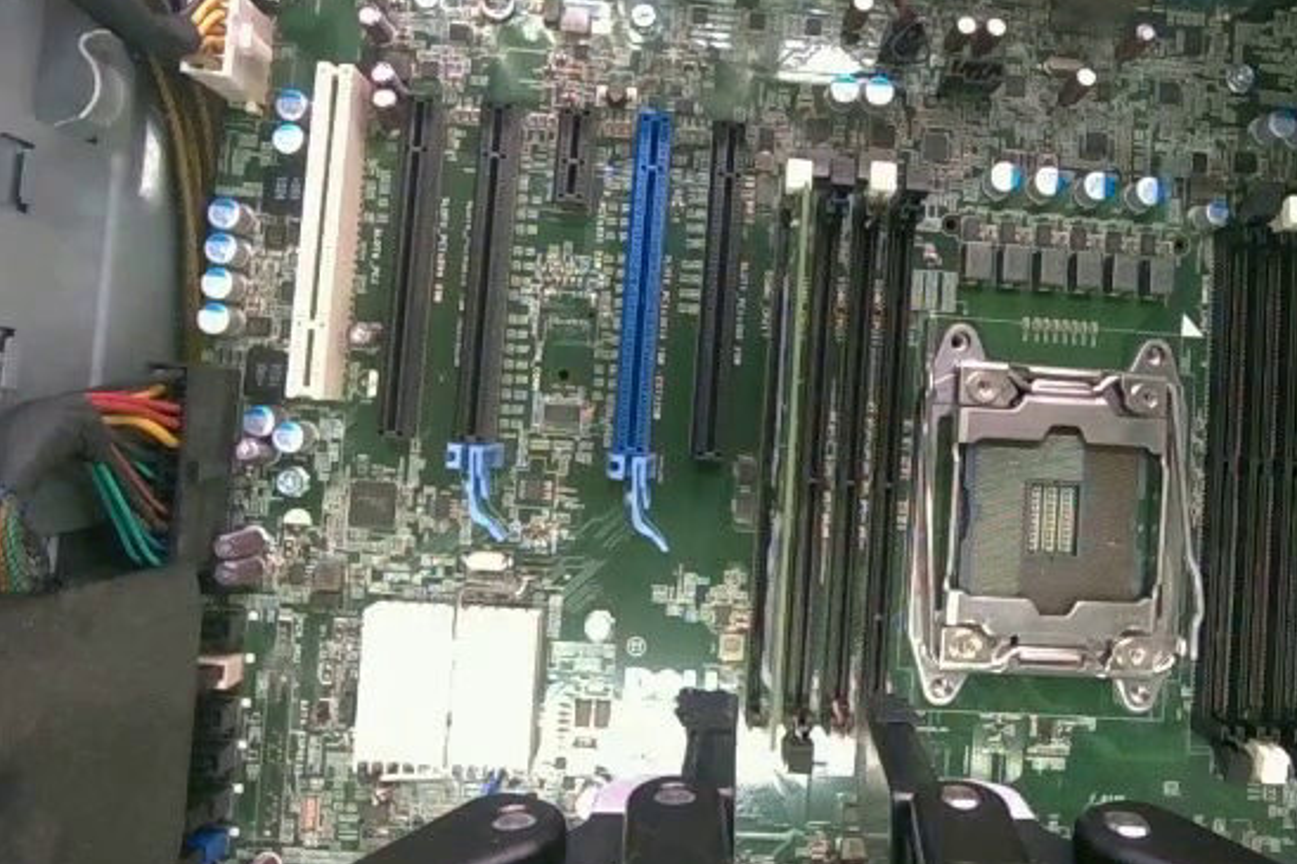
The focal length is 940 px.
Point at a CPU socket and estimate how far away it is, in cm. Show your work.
Location: (1047, 543)
Opposite edges: (1047, 672), (1058, 367)
Size in pixels = √((1058 - 1047)² + (672 - 367)²) = 305 px
Actual size ≈ 8.3 cm
Depth = focal length × actual size / size in pixels = 940 × 8.3 / 305 = 25.6 cm
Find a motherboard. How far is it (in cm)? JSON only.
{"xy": [741, 342], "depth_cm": 25.5}
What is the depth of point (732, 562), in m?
0.252
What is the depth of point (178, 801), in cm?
21.4
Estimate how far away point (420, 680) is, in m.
0.238
